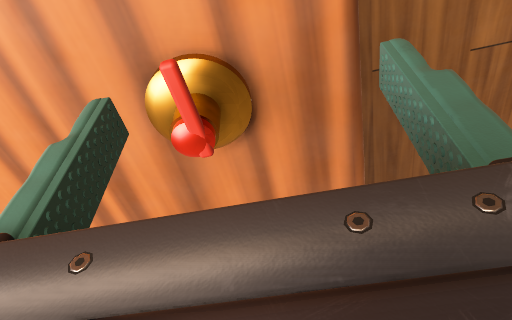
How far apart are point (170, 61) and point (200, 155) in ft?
0.21

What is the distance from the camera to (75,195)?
0.12 metres

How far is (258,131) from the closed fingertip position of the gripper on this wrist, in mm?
132

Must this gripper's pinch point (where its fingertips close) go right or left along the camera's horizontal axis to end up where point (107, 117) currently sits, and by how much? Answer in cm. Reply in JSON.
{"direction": "left", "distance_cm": 5.5}

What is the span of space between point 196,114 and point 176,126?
0.057 ft

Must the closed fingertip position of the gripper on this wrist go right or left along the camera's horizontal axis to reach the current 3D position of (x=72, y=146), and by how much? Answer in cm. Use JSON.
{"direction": "left", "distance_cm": 5.9}

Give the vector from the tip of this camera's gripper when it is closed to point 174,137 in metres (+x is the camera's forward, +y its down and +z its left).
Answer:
(0.074, 0.015, 0.046)

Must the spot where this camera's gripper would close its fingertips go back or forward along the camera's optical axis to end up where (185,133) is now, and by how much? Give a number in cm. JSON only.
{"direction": "forward", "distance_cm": 7.0}

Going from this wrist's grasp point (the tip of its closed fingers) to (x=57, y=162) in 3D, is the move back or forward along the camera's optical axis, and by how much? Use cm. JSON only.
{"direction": "back", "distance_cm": 3.3}

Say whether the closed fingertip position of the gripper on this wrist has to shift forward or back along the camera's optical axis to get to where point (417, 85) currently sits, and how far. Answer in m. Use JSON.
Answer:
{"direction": "back", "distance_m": 0.040}

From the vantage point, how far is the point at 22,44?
0.23m

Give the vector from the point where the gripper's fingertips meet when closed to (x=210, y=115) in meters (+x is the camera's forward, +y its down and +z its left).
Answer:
(0.079, 0.000, 0.024)

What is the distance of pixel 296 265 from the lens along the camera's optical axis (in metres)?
0.06

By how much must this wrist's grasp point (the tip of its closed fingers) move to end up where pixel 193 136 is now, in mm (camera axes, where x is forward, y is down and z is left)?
(71, 14, 34)

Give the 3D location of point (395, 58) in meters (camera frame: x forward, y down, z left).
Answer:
(0.125, -0.035, -0.049)

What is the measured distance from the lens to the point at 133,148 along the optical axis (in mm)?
289

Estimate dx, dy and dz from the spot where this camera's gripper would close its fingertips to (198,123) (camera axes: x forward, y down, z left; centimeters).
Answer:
(6.6, 0.7, 3.0)

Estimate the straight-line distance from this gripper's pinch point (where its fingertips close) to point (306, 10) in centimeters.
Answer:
10.4

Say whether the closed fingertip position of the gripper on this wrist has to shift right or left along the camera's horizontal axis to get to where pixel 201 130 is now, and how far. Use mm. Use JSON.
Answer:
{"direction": "left", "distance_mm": 29}
